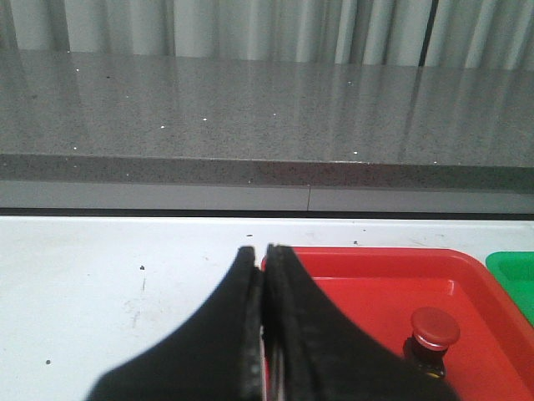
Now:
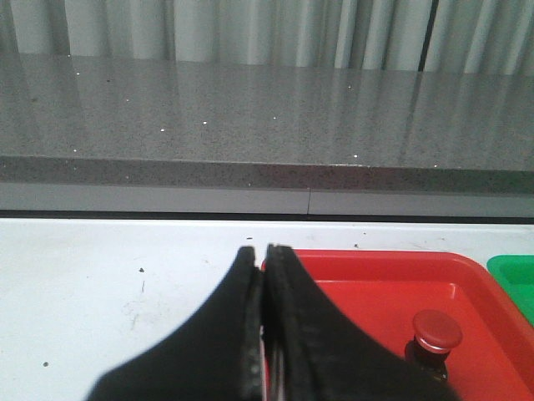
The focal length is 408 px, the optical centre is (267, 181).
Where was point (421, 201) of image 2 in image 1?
[421, 198]
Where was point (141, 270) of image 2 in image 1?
[142, 267]
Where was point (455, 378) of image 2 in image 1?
[454, 374]
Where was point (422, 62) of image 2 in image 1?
[423, 57]
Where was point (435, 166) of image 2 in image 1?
[435, 163]
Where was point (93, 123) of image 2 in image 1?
[92, 120]
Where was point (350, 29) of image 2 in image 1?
[350, 24]
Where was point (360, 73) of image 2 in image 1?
[360, 68]
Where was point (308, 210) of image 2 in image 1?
[307, 207]
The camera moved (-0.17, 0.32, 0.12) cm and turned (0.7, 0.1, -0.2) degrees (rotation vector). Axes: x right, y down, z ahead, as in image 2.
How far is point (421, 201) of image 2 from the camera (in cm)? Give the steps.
In image 1: (421, 198)
Lens distortion: small
Corrected for the turn = (421, 198) rotated by (-0.7, -0.1, 0.2) degrees = (420, 204)
Parallax in y = 204 − 201 = 3 px, too small to triangulate
Depth ≈ 60.8 cm
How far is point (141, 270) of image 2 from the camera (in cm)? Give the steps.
In image 1: (142, 267)
Lens distortion: small
Corrected for the turn = (142, 267) rotated by (-0.7, -0.1, 0.2) degrees = (141, 272)
Parallax in y = 272 − 270 = 2 px, too small to triangulate
Depth ≈ 49.6 cm
